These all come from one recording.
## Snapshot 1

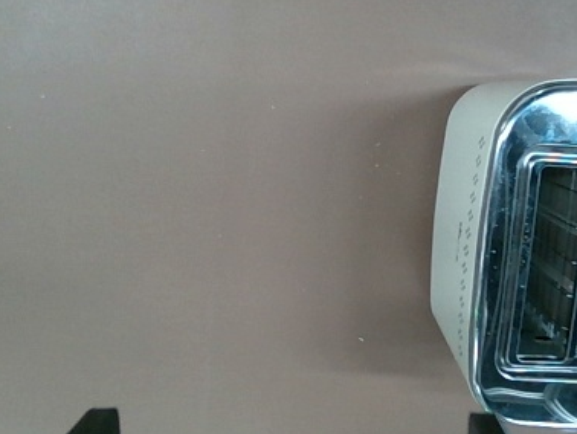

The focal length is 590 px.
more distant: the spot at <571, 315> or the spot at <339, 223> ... the spot at <339, 223>
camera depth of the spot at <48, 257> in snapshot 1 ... 59.4 cm
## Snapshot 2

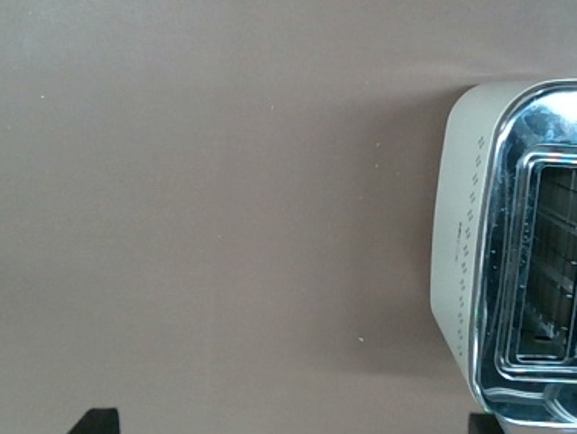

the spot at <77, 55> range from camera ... 55.3 cm
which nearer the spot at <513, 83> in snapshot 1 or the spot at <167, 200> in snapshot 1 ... the spot at <513, 83> in snapshot 1
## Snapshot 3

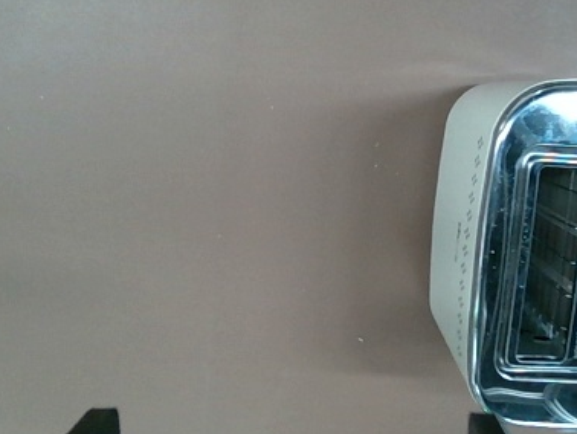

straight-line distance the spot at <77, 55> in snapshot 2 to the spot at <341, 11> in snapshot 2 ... 24.4 cm
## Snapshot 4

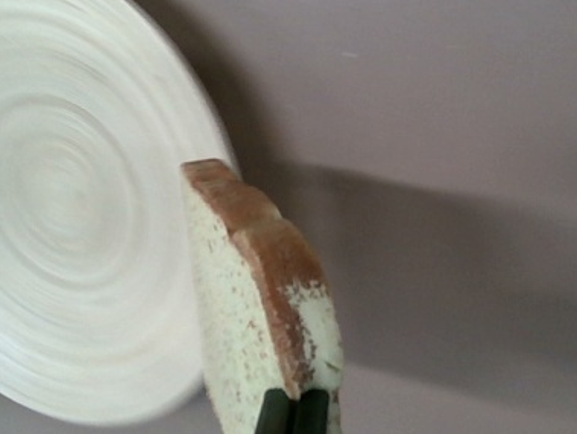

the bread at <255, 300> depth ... 15.8 cm
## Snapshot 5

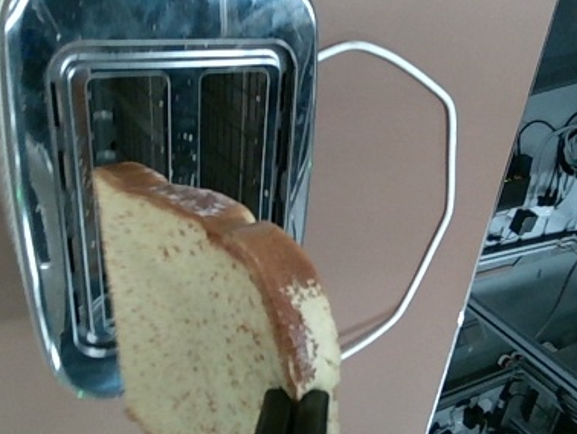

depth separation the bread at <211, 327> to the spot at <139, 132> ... 14.2 cm
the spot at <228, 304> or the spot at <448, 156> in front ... the spot at <228, 304>
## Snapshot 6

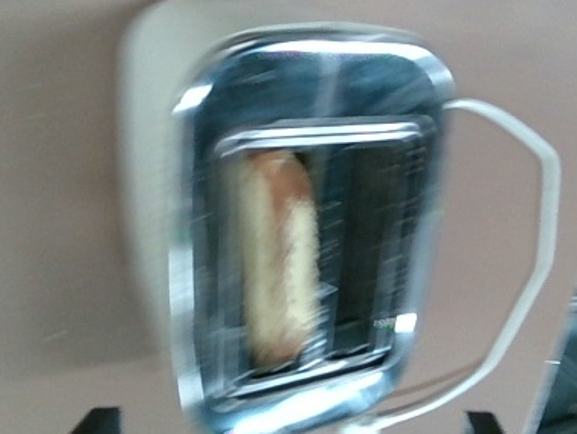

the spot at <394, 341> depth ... 37.8 cm
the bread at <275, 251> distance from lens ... 30.2 cm
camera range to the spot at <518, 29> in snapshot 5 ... 61.7 cm
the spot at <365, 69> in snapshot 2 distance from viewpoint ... 54.1 cm
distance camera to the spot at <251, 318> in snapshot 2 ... 59.6 cm
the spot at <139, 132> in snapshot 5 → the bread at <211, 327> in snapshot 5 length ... 17.1 cm
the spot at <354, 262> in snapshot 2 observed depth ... 57.9 cm
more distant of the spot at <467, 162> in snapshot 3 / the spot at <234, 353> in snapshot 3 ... the spot at <234, 353> in snapshot 3
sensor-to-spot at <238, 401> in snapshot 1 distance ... 61.5 cm
